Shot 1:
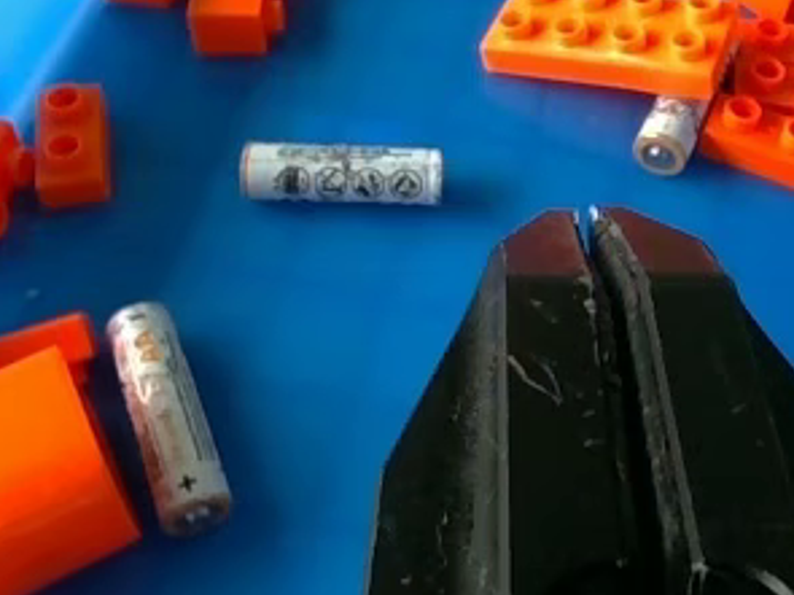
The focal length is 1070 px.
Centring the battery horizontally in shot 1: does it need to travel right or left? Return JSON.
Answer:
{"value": "right"}
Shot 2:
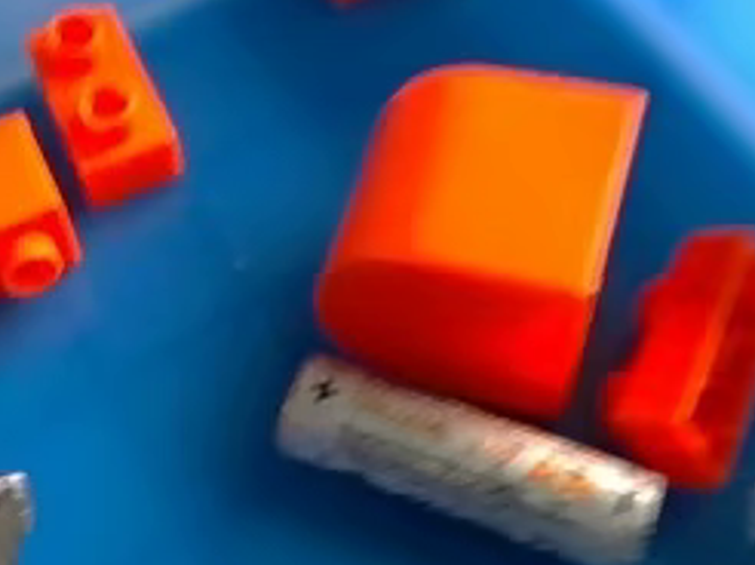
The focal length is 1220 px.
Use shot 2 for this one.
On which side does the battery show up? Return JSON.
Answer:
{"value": "right"}
